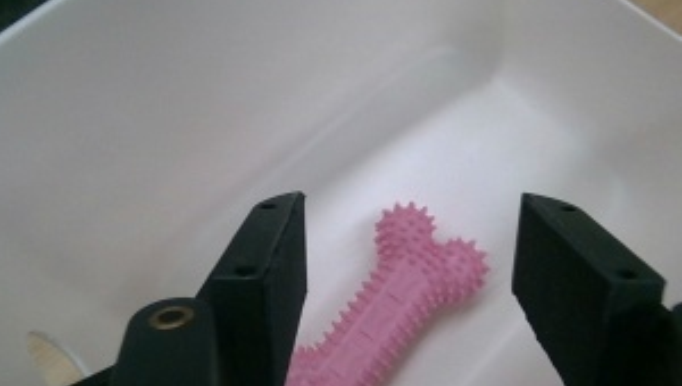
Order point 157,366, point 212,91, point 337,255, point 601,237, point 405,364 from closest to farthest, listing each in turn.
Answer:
point 157,366 < point 601,237 < point 212,91 < point 405,364 < point 337,255

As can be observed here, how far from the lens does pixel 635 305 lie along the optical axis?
69mm

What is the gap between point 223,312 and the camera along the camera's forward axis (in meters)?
0.076

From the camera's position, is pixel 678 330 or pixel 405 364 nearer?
pixel 678 330

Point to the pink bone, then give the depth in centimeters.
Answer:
[383, 330], 20.8 centimeters

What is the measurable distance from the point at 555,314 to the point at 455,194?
0.182 meters

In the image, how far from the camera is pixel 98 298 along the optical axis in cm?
20.2

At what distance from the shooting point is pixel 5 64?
14.4 centimetres

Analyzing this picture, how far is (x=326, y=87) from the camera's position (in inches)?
10.29

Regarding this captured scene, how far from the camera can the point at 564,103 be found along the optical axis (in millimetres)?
268

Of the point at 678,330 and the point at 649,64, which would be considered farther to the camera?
the point at 649,64

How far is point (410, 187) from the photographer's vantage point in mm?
267

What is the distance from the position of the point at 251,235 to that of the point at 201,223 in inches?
6.78

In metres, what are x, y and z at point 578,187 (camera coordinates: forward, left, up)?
(0.261, -0.129, 0.003)

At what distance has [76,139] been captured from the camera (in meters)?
0.174

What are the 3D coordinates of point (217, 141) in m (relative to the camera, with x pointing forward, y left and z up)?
(0.228, 0.056, 0.023)

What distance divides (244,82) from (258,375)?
0.161 meters

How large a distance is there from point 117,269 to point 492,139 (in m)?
0.201
